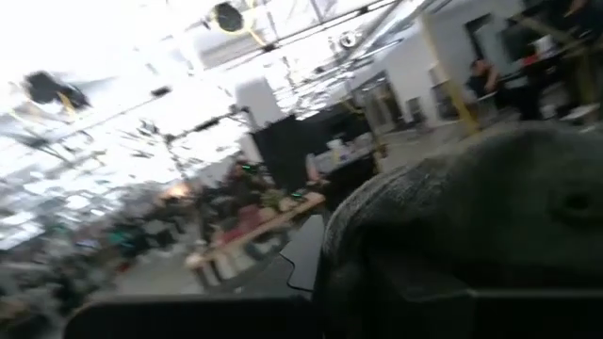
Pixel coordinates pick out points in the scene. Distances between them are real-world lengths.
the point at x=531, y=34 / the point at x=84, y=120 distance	5.76 m
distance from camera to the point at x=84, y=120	3.62 m
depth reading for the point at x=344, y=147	2.76 m
